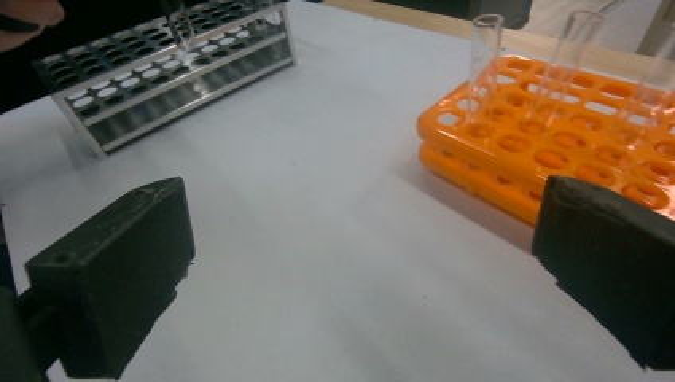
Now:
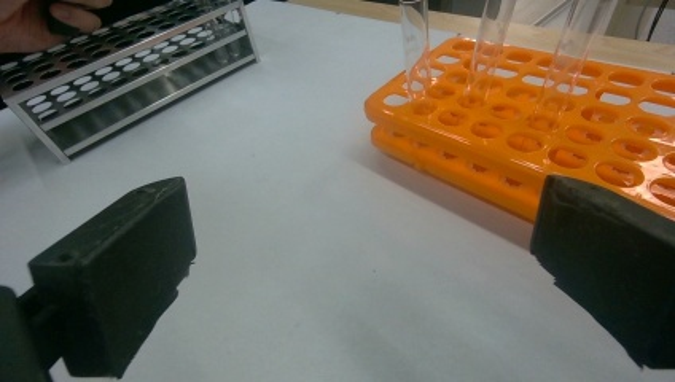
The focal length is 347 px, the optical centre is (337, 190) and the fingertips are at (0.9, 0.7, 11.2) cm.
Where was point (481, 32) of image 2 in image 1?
[554, 55]
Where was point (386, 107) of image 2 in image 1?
[440, 126]
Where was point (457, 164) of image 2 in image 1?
[512, 191]
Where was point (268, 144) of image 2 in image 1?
[307, 152]
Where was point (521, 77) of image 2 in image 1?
[583, 103]
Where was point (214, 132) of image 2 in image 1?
[251, 137]
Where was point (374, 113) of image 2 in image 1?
[426, 130]
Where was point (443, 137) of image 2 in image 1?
[496, 160]
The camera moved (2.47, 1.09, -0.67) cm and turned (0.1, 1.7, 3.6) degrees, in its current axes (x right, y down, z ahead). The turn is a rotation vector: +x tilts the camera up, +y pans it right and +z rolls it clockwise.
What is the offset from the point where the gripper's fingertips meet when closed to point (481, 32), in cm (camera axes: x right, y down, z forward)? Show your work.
Match in image 1: (554, 55)
Lens distortion: small
Without the rotation = (554, 55) rotated by (-0.1, -1.7, -3.6) degrees = (531, 45)
Disparity in x = 531 - 481 = 50 px
Pixels from centre = 531 - 337 = 194 px
Depth = (focal length * move right - pixels from centre * move ahead) / disparity = (347 * 2.47 - 194 * (-0.67)) / 50 = (857.09 - (-129.98)) / 50 = 987.07 / 50 = 19.7 cm
Right of the camera: about 8.3 cm
Down from the camera: about -9.1 cm
From the fingertips = (right, down, depth) - fingertips = (8.3, -9.1, 19.7) - (0.9, 0.7, 11.2) = (7.4, -9.8, 8.5) cm
Would the fingertips close on that exact spot? no
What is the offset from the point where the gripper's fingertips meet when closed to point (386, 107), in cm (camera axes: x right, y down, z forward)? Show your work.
Match in image 1: (440, 126)
Lens distortion: small
Without the rotation = (440, 126) rotated by (-0.1, -1.7, -3.6) degrees = (425, 121)
Disparity in x = 425 - 386 = 39 px
Pixels from centre = 425 - 337 = 88 px
Depth = (focal length * move right - pixels from centre * move ahead) / disparity = (347 * 2.47 - 88 * (-0.67)) / 39 = (857.09 - (-58.96)) / 39 = 916.05 / 39 = 23.5 cm
Right of the camera = (x - centre x) * depth / focal length = (386 - 337) * 23.5 / 347 = 3.3 cm
Down from the camera = (y - centre y) * depth / focal length = (107 - 190) * 23.5 / 347 = -5.6 cm
From the fingertips = (right, down, depth) - fingertips = (3.3, -5.6, 23.5) - (0.9, 0.7, 11.2) = (2.4, -6.3, 12.3) cm
Would the fingertips close on that exact spot? no
